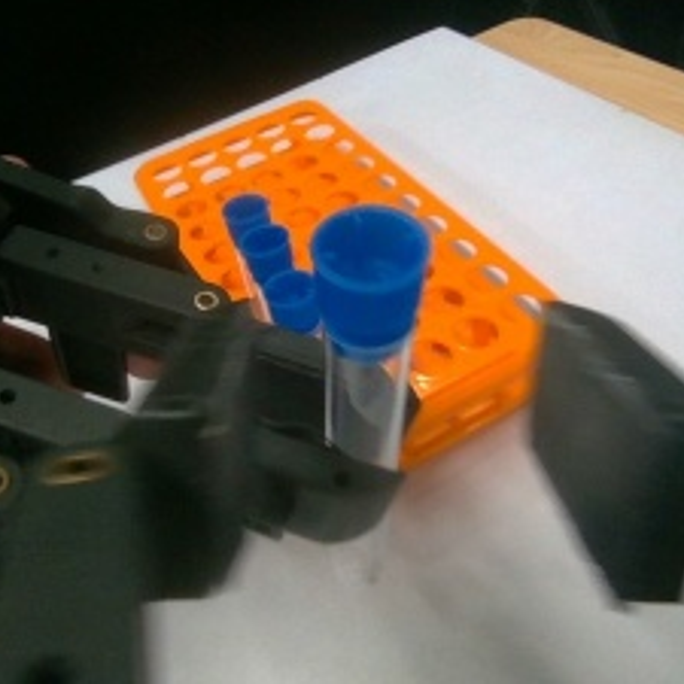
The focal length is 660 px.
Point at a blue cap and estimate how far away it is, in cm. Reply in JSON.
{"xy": [369, 241], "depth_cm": 9.2}
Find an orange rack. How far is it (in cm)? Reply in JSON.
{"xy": [293, 156], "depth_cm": 37.5}
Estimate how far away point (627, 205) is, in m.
0.37
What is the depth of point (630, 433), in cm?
7.6
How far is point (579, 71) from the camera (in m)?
0.52
